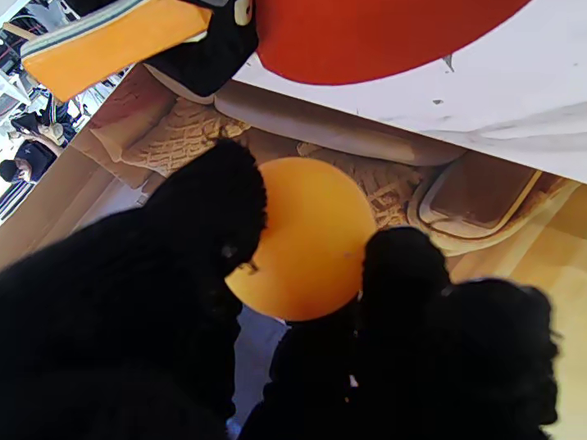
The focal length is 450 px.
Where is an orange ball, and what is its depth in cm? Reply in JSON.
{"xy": [297, 283], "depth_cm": 11.4}
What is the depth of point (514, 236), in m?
0.496
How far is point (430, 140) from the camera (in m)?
0.584
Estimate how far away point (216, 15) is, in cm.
17.3
